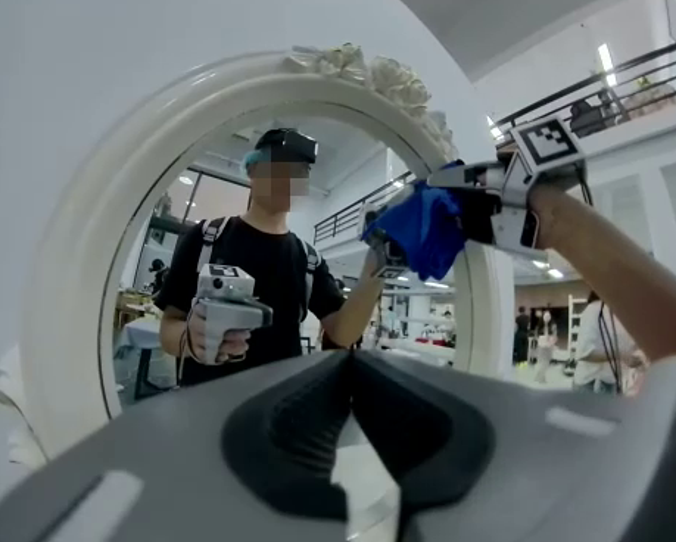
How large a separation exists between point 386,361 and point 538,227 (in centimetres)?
22.0

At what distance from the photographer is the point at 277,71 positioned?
154 millimetres

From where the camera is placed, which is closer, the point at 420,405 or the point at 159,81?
the point at 420,405

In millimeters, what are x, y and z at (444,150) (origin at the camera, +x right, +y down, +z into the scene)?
(156, -173, 276)

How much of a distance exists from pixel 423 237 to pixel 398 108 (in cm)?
17.5

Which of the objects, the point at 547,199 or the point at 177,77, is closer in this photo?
the point at 177,77

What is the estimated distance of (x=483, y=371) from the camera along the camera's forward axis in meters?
0.316

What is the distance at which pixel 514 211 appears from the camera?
0.633 feet

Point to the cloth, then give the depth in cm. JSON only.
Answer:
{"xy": [423, 230], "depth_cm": 27.1}

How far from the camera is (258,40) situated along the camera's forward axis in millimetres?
148

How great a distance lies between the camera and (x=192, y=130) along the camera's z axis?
132 mm

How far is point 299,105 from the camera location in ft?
0.667

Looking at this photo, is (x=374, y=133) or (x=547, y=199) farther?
(x=374, y=133)

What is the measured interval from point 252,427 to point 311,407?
3.2cm

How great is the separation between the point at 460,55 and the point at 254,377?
369.8 centimetres

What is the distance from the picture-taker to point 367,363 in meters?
0.102

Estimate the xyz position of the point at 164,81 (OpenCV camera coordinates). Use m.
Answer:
(-0.137, -0.139, 0.109)

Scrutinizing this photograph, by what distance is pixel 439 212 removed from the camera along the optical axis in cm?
25.9
